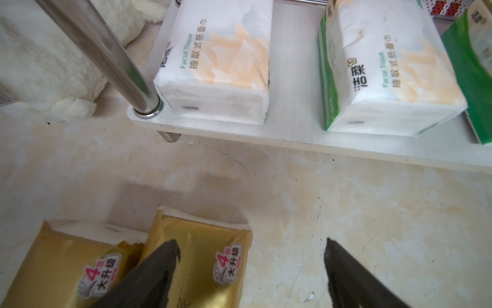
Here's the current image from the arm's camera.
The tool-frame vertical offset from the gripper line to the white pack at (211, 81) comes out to 0.074 metres up.
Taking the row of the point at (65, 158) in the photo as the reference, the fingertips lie below it.
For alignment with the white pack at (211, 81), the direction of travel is left.
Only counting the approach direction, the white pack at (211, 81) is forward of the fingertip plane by 0.074 metres.
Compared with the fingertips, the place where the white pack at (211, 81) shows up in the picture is higher.
